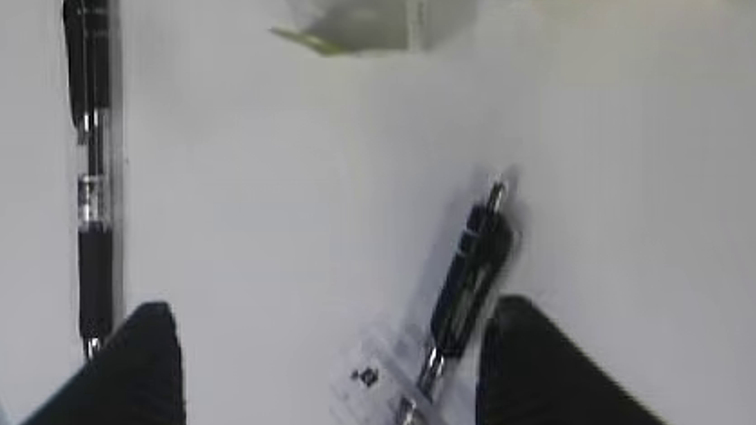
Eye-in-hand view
* **sideways move to the nearby pen located at (440, 371) (centimetres; use signs: + is right):** +4.1
* **the nearby pen located at (440, 371) vertical offset from gripper line, end-effector frame (centimetres; count up as positive):** -11.8
* **depth at the nearby pen located at (440, 371) (centimetres):** 29.3
